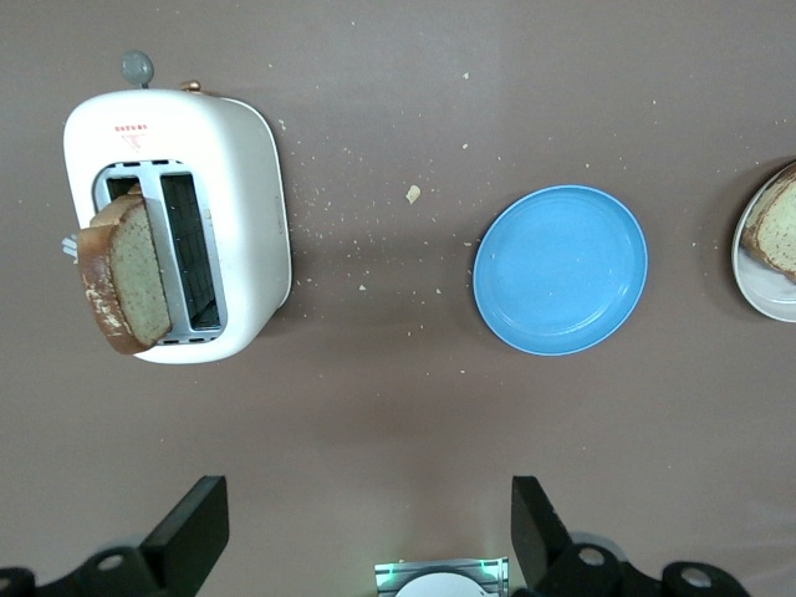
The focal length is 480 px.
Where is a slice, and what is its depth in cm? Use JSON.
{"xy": [117, 258], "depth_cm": 32.8}
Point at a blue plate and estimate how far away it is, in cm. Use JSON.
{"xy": [560, 274], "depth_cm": 56.2}
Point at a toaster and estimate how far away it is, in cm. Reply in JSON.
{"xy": [197, 149], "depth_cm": 36.2}
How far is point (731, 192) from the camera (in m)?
0.542
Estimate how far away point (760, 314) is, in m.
0.590
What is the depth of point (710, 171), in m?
0.535
